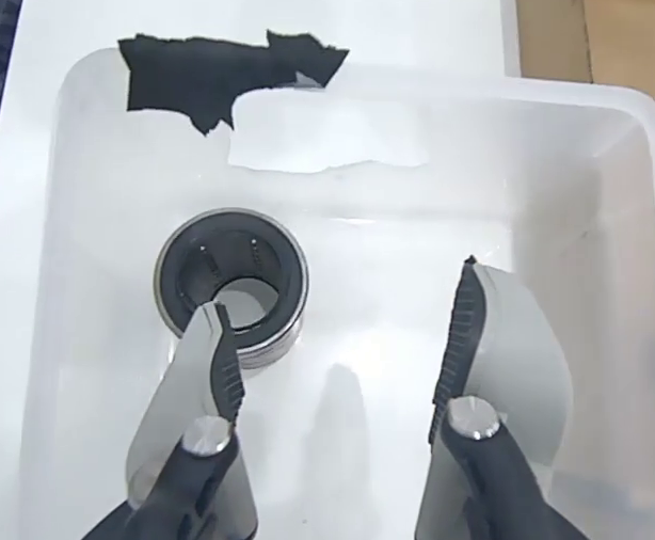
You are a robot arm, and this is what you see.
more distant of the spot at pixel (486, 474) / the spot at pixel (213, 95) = the spot at pixel (213, 95)
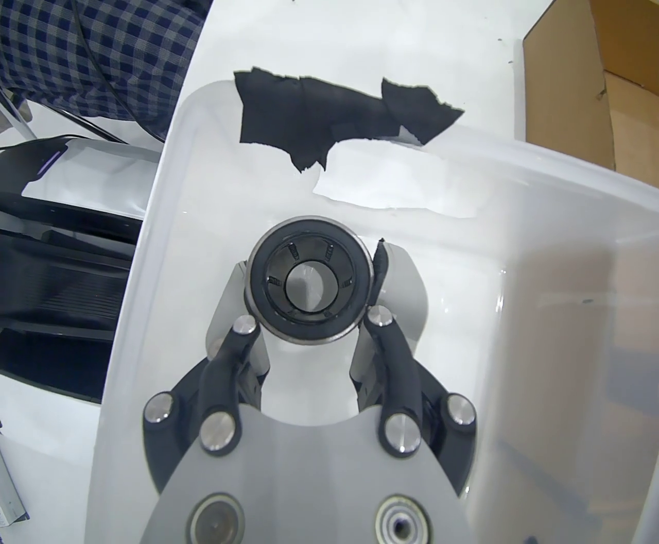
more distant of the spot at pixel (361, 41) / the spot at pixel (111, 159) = the spot at pixel (111, 159)
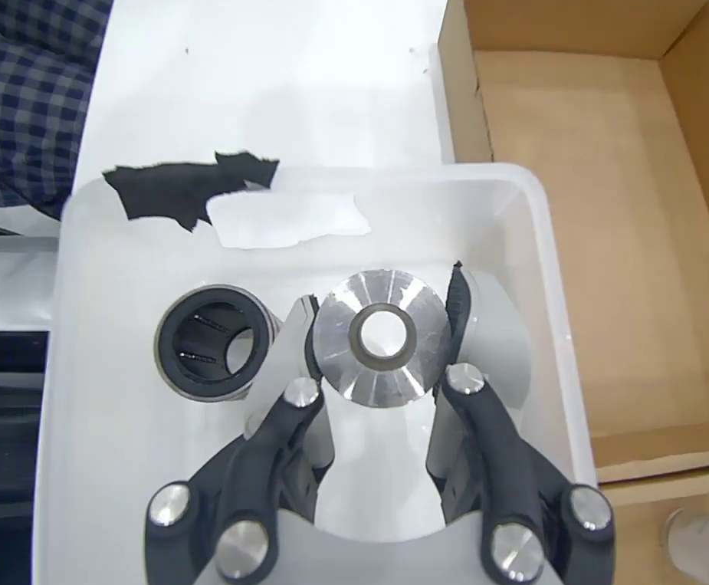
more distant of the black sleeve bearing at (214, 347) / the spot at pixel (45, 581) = the black sleeve bearing at (214, 347)
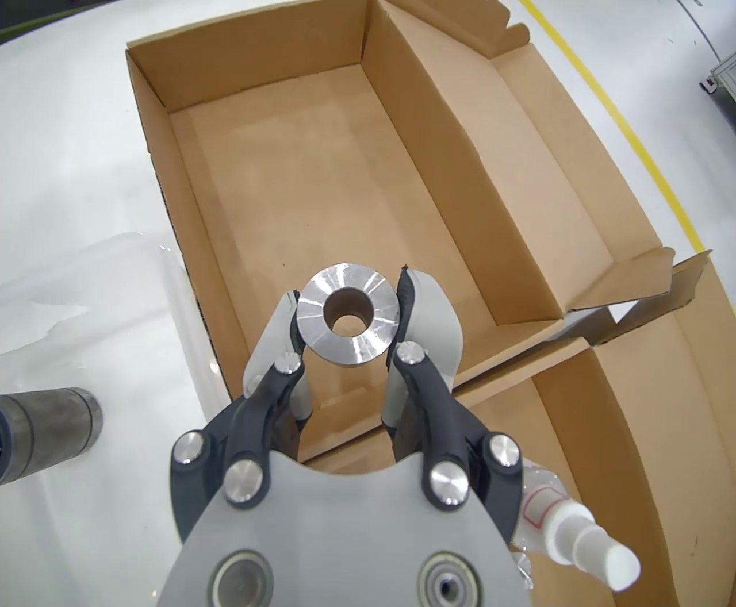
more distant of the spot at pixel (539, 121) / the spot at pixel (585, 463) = the spot at pixel (539, 121)
